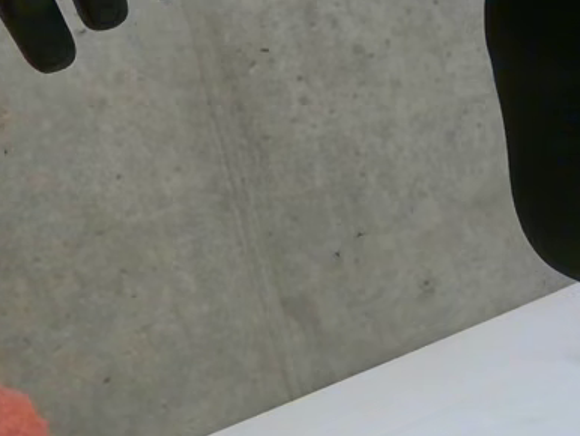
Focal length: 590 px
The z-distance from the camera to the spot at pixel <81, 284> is 65.6 centimeters.
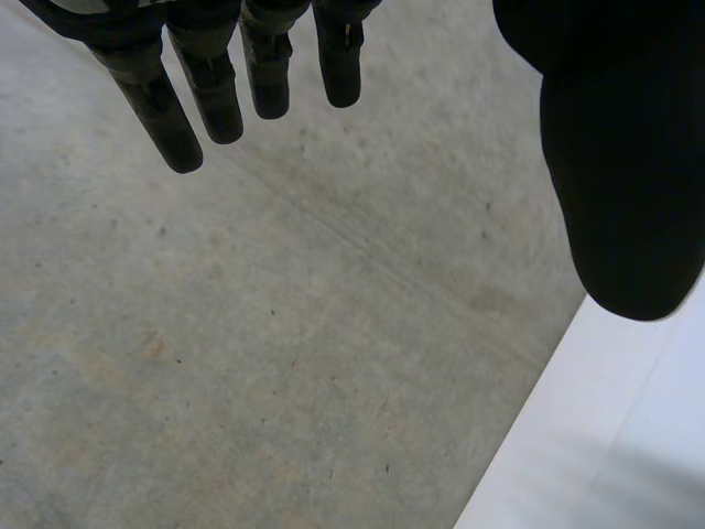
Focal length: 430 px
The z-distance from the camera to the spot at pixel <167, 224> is 53.7 centimeters.
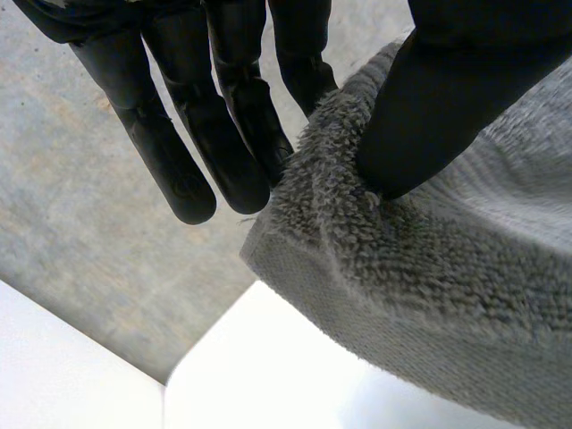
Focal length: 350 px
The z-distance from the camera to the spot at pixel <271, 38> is 62.7 centimeters.
